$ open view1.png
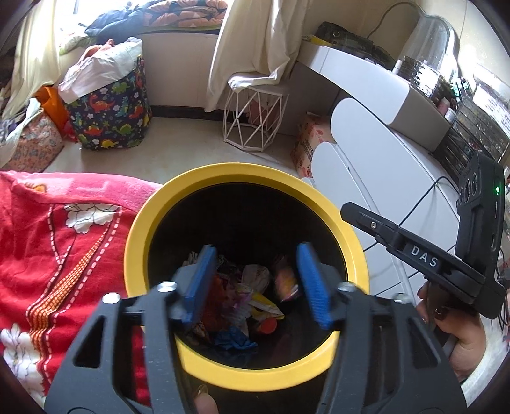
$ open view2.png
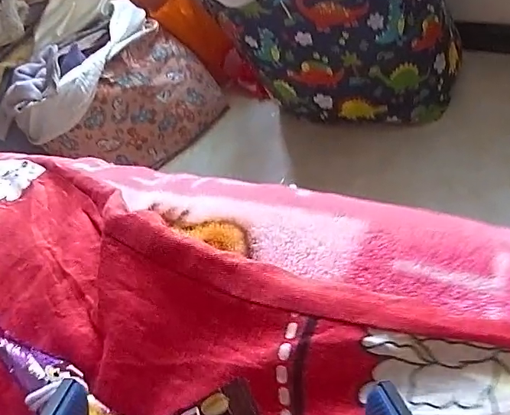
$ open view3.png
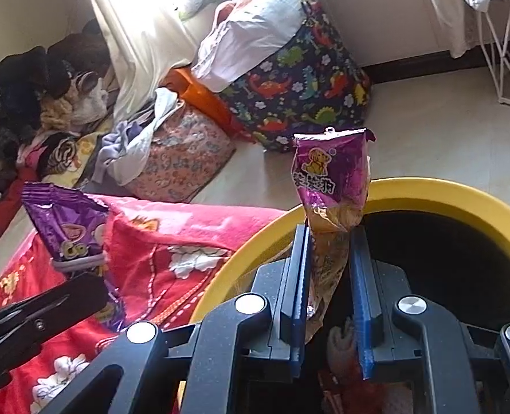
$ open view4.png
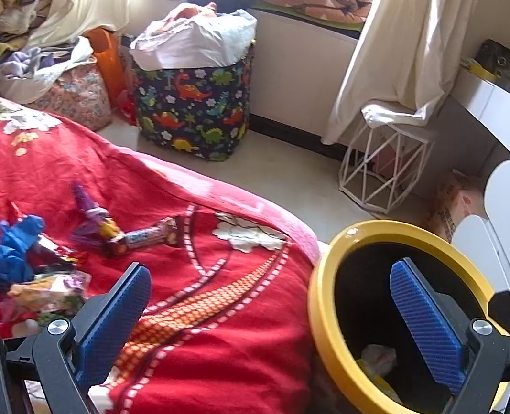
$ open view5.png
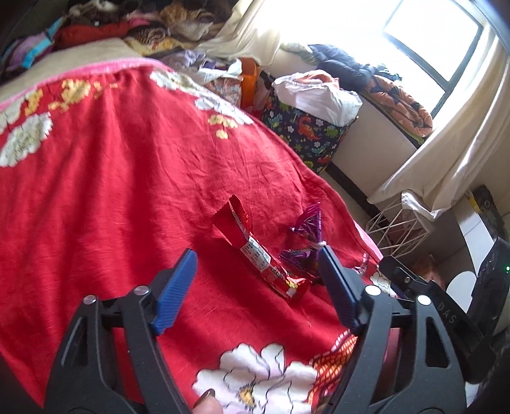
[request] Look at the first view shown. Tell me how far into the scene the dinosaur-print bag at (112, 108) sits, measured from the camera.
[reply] The camera's distance to the dinosaur-print bag at (112, 108) comes out to 27.9 inches.
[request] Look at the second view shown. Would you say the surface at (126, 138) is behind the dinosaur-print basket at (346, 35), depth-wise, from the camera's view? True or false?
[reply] True
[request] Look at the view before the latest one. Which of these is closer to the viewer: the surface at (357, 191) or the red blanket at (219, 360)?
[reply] Between the surface at (357, 191) and the red blanket at (219, 360), the one closer to the camera is the red blanket at (219, 360).
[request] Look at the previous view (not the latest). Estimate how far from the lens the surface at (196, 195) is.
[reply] The distance from the camera to the surface at (196, 195) is 13.0 inches.
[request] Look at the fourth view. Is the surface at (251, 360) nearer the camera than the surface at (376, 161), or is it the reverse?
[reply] The surface at (251, 360) and the surface at (376, 161) differ in depth, and the closer of them is the surface at (251, 360).
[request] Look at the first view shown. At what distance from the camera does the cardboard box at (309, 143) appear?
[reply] The camera is separated from the cardboard box at (309, 143) by 39.9 inches.
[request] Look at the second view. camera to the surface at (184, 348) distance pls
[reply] The surface at (184, 348) is at a depth of 7.4 inches.
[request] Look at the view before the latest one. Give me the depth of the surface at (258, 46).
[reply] The surface at (258, 46) lies at roughly 49.9 inches from the camera.
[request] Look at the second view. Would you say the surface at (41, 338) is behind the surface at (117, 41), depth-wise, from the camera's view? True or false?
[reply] False
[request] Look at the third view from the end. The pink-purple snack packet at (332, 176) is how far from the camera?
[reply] From where the picture was taken, the pink-purple snack packet at (332, 176) is about 4.5 inches away.
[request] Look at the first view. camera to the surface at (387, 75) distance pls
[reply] The surface at (387, 75) sits 14.1 inches from the camera.
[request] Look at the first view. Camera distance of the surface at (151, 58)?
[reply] The distance between the lens and the surface at (151, 58) is 33.8 inches.
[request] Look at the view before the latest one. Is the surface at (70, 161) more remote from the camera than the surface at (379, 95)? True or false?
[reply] False
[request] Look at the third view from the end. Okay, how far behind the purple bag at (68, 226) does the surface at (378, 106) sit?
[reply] The front-to-back separation from the purple bag at (68, 226) back to the surface at (378, 106) is 45.1 inches.
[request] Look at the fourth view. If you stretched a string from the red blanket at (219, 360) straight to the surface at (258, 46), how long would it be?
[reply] The straight-line distance between the red blanket at (219, 360) and the surface at (258, 46) is 54.6 inches.
